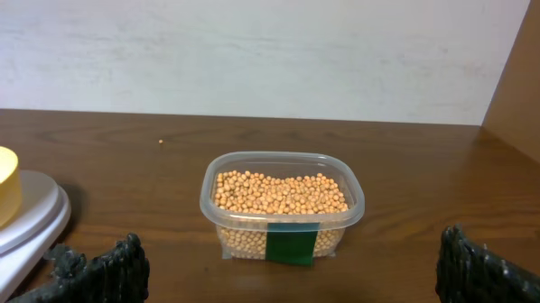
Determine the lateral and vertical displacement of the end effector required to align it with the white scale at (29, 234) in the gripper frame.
23.5 centimetres to the left and 10.1 centimetres down

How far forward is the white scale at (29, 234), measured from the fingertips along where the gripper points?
13.9 centimetres

